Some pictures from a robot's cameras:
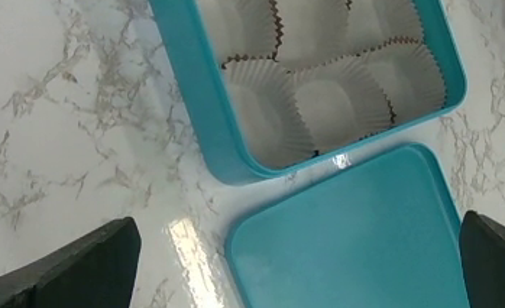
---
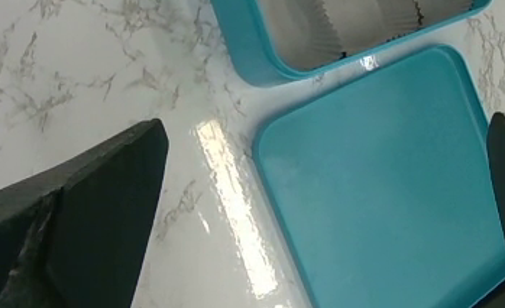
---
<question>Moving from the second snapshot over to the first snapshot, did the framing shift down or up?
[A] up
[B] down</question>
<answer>A</answer>
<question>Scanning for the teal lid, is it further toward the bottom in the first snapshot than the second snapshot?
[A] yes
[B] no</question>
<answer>A</answer>
